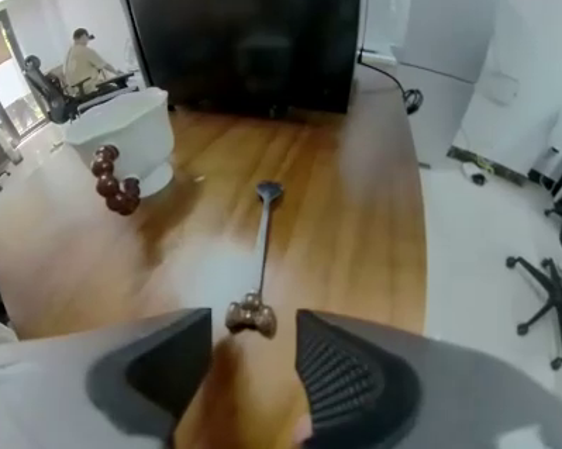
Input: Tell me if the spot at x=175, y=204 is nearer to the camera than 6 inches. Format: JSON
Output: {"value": false}
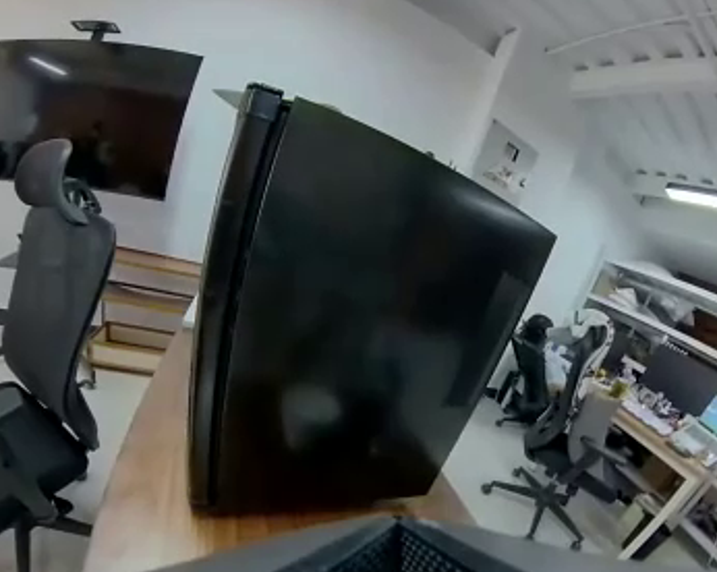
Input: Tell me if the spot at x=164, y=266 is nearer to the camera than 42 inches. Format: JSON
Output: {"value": false}
